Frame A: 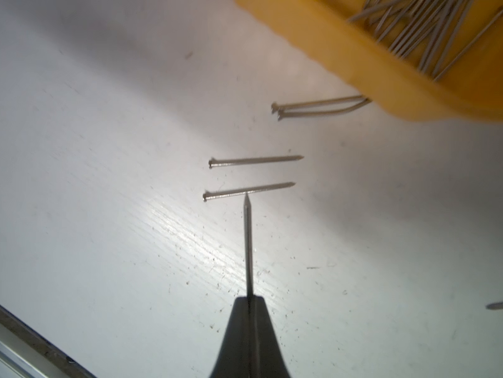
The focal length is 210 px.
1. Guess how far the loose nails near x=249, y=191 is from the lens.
17.3 centimeters.
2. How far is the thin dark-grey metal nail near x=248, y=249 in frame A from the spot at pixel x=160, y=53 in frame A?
16.3 centimeters.
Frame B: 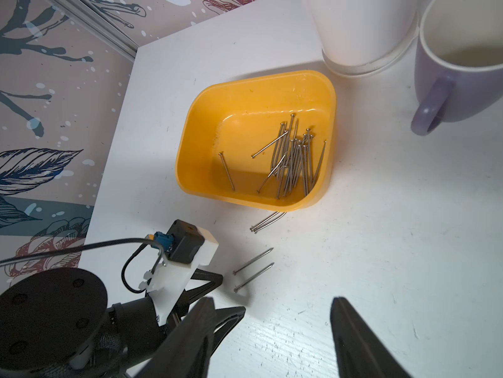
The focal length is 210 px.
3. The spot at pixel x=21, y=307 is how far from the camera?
14.4 centimeters.
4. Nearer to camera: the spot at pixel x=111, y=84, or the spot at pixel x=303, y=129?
The spot at pixel x=303, y=129.
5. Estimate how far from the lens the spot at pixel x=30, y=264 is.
57.8 centimeters.
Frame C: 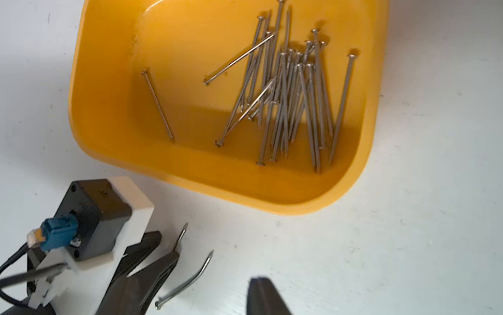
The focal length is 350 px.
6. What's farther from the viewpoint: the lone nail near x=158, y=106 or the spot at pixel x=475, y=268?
The lone nail near x=158, y=106.
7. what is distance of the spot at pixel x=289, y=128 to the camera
27.2 centimeters.
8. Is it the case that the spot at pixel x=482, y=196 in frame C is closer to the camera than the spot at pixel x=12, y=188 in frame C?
Yep.
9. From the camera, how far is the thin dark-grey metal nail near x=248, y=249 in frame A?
17.8 centimeters.
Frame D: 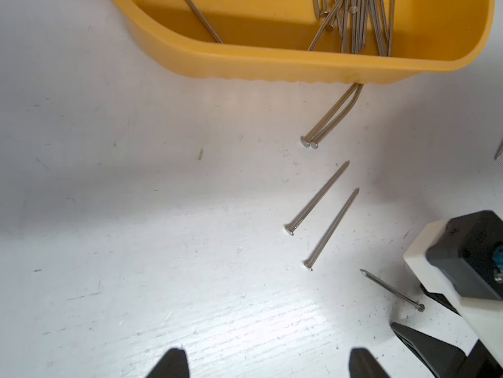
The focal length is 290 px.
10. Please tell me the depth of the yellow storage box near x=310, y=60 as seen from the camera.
14.6 centimeters.
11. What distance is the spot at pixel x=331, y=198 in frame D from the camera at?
22.4 centimeters.
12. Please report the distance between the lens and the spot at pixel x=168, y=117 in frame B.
50.4 centimeters.
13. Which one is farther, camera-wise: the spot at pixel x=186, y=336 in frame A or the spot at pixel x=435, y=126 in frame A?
The spot at pixel x=186, y=336 in frame A.
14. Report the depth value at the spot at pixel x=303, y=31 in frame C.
26.8 centimeters.
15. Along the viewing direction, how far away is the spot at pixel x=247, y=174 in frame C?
26.7 centimeters.
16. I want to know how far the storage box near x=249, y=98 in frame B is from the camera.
33.3 centimeters.
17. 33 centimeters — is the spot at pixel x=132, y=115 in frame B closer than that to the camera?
Nope.
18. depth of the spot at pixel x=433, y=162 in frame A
16.1 centimeters.
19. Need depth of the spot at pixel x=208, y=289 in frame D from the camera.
19.7 centimeters.
